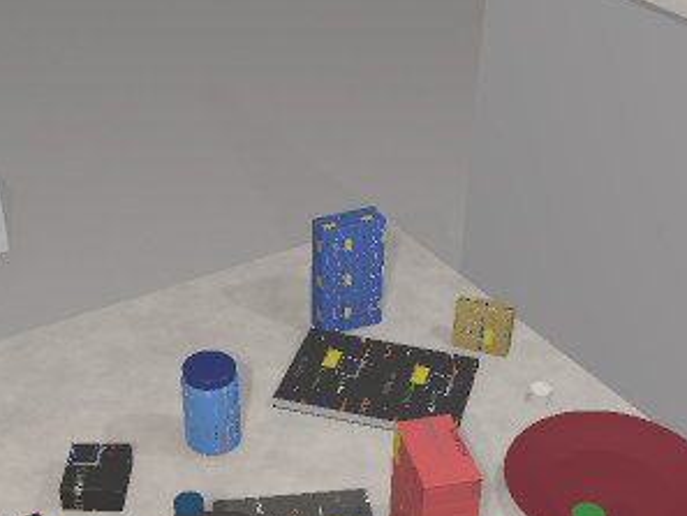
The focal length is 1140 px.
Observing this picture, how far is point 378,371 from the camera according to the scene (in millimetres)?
1526

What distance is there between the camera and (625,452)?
1.413 meters

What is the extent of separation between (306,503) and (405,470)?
0.179 meters

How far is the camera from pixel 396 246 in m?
1.833

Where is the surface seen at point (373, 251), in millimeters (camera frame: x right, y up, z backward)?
(41, 9, -1578)

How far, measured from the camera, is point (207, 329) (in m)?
1.629

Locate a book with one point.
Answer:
[375, 380]

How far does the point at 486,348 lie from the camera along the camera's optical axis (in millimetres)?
1587

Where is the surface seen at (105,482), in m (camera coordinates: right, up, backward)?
(-0.278, -0.261, -1.306)

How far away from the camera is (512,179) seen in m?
1.884

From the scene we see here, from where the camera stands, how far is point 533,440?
4.623 ft

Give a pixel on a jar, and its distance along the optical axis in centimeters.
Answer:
(211, 403), 134.8 centimeters

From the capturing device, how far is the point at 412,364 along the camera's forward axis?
60.65 inches
